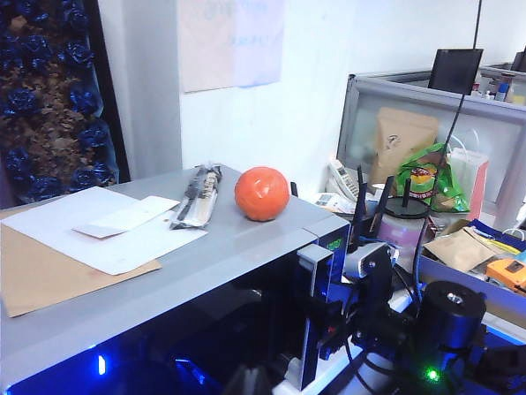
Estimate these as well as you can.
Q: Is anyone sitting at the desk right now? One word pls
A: No
Q: Along the approach direction, how far is the spot @ (133, 292) past the fingertips in millimetres? No need to be exact. Answer in a sentence.
A: The approach-axis offset between the TCP and the spot @ (133, 292) is 245 mm.
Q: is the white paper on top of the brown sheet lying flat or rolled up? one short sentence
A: The white paper is lying flat.
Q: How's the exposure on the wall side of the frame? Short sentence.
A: The white wall is very bright and looks washed out.
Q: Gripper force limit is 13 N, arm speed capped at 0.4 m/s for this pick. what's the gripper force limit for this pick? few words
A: 13 N
Q: How far forward is the orange @ (262, 193), measured from the fingertips along where the gripper points in millimetres? No need to be exact. Answer in a sentence.
A: Along where the gripper points, the separation between its tips and the orange @ (262, 193) is 408 mm.
Q: How far left or right of the fingertips is the spot @ (133, 292) in millimetres? No need to be exact. Answer in a sentence.
A: The side offset from the fingertips to the spot @ (133, 292) works out to 148 mm left.
